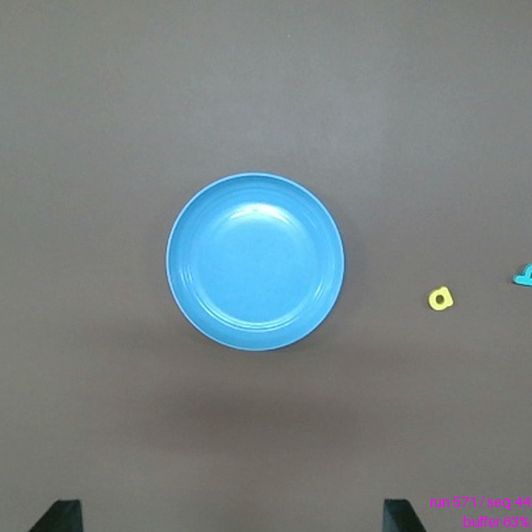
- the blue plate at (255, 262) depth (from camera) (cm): 58.5
